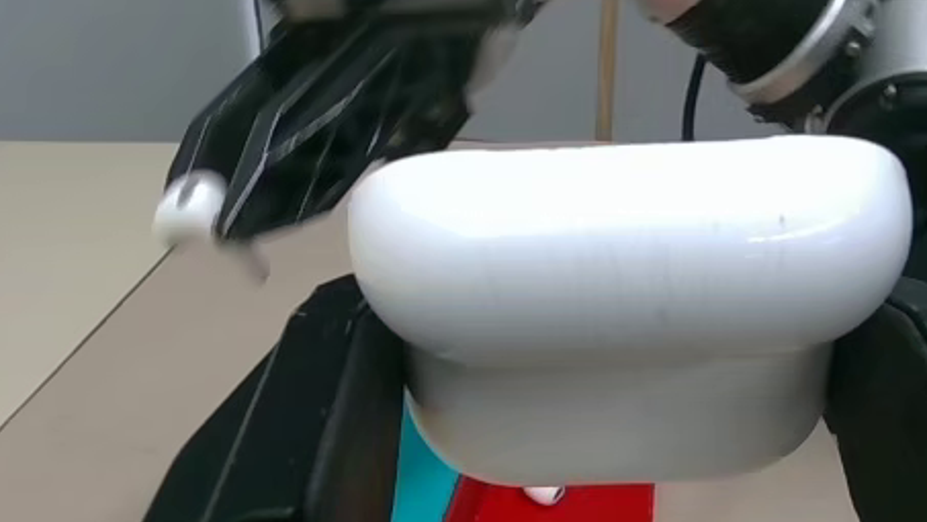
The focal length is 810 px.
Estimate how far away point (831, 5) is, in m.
0.290
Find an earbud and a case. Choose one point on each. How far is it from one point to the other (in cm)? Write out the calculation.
Earbud: pixel (189, 209), depth ≈ 15.5 cm
Case: pixel (629, 281), depth ≈ 7.3 cm
Offset across the image ≈ 7.6 cm
Depth offset = 15.5 − 7.3 = 8.2 cm
Total distance = √(offset across the image² + depth offset²) = √(7.6² + 8.2²) = 11.2 cm
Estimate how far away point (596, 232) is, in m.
0.073
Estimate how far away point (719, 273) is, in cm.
7.3
